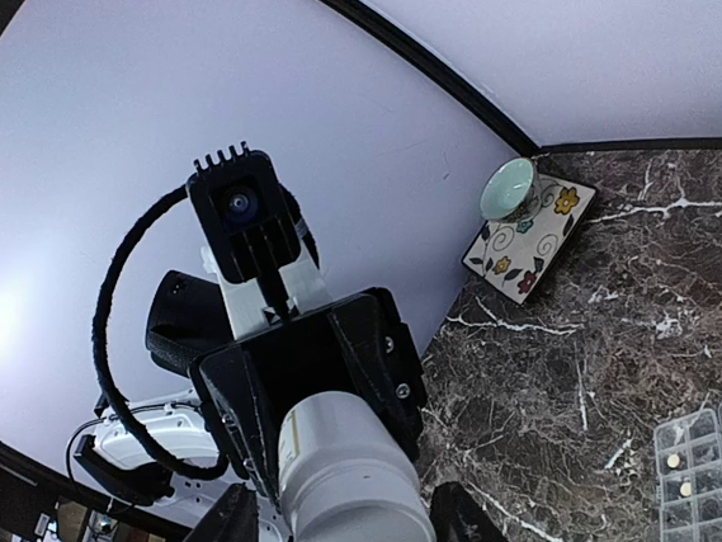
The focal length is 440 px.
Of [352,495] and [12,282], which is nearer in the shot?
[352,495]

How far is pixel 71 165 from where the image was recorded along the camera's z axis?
1.861ft

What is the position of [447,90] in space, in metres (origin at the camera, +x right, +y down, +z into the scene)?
(0.160, -0.330, 0.743)

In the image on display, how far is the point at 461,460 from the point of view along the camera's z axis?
542mm

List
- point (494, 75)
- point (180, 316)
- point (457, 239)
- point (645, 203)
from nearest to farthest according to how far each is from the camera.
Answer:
point (180, 316) < point (645, 203) < point (494, 75) < point (457, 239)

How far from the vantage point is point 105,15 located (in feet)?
1.77

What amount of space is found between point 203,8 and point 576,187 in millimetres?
654

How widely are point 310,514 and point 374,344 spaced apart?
0.312 ft

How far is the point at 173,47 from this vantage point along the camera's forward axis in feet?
1.94

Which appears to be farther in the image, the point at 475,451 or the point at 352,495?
the point at 475,451

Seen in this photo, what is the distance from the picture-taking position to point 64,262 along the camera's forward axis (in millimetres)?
587

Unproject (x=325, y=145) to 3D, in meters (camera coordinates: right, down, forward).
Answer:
(-0.058, -0.208, 0.699)

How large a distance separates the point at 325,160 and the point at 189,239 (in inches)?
10.04

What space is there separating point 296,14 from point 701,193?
2.171 ft

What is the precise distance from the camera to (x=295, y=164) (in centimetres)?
68.7

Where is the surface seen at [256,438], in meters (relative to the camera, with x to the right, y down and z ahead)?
(-0.034, 0.054, 0.131)

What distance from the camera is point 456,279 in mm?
803

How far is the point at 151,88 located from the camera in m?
0.59

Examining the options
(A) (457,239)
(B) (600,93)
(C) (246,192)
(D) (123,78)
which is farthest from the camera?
(A) (457,239)

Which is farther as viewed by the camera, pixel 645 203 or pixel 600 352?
pixel 645 203

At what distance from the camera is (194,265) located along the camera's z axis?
656 millimetres

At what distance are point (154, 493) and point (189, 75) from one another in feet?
1.96

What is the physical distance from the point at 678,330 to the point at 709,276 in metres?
0.07
